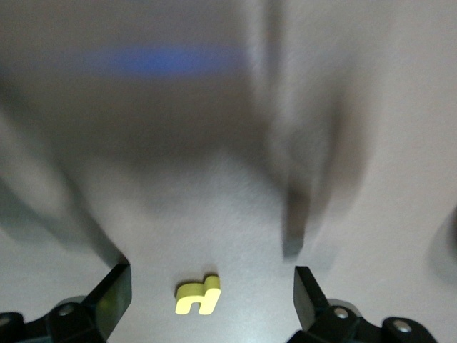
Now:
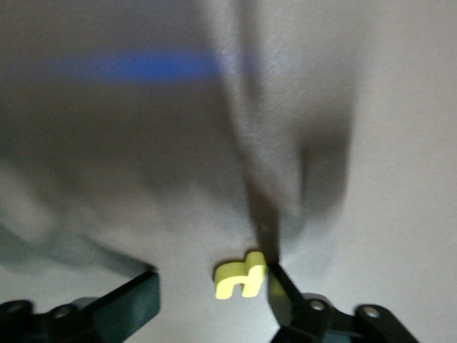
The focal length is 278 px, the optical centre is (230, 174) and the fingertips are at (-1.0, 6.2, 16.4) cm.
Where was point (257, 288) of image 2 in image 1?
[212, 308]
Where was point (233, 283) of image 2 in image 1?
[191, 301]
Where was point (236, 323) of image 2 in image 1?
[193, 336]
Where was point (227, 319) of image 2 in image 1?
[184, 331]
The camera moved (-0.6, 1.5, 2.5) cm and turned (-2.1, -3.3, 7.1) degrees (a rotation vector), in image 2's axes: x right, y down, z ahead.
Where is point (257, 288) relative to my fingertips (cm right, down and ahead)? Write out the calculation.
In image 1: (212, 308)
Lens distortion: small
Without the rotation = (212, 308) rotated by (2.1, 3.3, -7.1) degrees = (244, 296)
Shift in x = 244 − 257 = -13 px
Pixels from centre = 244 − 230 = 14 px
Depth = (focal length × move right − pixels from centre × move ahead) ÷ shift = (278 × (-0.6) − 14 × 2.5) ÷ (-13) = (-166.8 − 35) ÷ (-13) = -201.8 ÷ (-13) = 15.5 cm
Right of the camera = (x − centre x) × depth ÷ focal length = (257 − 230) × 15.5 ÷ 278 = 1.5 cm
Down from the camera = (y − centre y) × depth ÷ focal length = (288 − 174) × 15.5 ÷ 278 = 6.4 cm
Offset = (right, down, depth) − fingertips = (1.5, 6.4, 15.5) − (-1.0, 6.2, 16.4) = (2.5, 0.2, -0.9) cm
Would the fingertips close on that exact spot? maybe
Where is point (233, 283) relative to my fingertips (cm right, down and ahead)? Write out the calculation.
In image 1: (191, 301)
Lens distortion: small, but there's too little parallax to triangulate reliably
Depth by eye ≈ 13.8 cm
Right of the camera = (x − centre x) × depth ÷ focal length = (233 − 230) × 13.8 ÷ 278 = 0.1 cm
Down from the camera = (y − centre y) × depth ÷ focal length = (283 − 174) × 13.8 ÷ 278 = 5.4 cm
Offset = (right, down, depth) − fingertips = (0.1, 5.4, 13.8) − (-1.0, 6.2, 16.4) = (1.1, -0.8, -2.6) cm
Would the fingertips close on that exact spot? maybe
